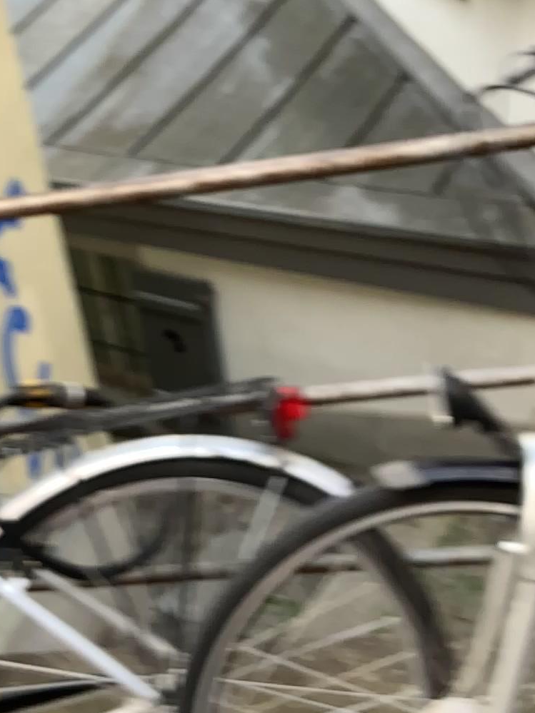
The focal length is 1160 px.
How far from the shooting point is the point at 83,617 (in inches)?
64.1

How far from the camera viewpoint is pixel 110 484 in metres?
1.49

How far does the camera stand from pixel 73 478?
58.5 inches

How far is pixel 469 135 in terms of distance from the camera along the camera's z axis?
129 cm

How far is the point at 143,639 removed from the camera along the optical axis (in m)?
1.67

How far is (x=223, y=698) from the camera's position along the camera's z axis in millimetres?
1808

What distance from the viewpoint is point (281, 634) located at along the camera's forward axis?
6.66 ft

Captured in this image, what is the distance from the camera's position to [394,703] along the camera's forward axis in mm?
1597

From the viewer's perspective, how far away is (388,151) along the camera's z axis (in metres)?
1.31
